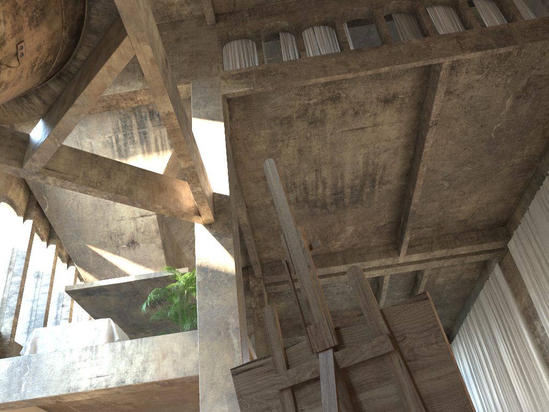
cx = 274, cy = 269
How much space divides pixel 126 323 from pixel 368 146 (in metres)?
7.36

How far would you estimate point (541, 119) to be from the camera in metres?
11.5

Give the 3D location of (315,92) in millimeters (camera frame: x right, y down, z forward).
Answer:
(882, -3818, 10127)

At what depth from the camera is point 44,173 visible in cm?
637

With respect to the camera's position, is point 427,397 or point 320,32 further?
point 320,32

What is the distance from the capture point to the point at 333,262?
15517 mm

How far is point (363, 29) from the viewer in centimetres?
1361

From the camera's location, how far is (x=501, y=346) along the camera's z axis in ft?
55.2

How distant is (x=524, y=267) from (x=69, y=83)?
13.3 m

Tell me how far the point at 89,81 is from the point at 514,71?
909cm

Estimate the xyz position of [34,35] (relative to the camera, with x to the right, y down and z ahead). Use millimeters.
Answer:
(-2338, -2275, 4582)

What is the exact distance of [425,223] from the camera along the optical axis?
14.9 m

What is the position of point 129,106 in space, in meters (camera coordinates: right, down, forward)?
(-3.05, -3.44, 9.92)

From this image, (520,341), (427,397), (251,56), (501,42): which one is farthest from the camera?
(520,341)

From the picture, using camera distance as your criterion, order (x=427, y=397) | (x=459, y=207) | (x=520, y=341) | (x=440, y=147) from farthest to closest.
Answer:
(x=520, y=341) → (x=459, y=207) → (x=440, y=147) → (x=427, y=397)

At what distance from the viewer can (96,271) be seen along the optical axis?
33.9 ft

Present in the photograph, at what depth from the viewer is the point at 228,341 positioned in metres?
6.57

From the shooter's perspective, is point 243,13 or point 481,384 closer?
point 243,13

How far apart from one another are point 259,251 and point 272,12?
22.8 feet

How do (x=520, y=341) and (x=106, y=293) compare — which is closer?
(x=106, y=293)

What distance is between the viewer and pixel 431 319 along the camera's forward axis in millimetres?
1208

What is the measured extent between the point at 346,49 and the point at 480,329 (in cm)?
1303

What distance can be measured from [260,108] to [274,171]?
937cm
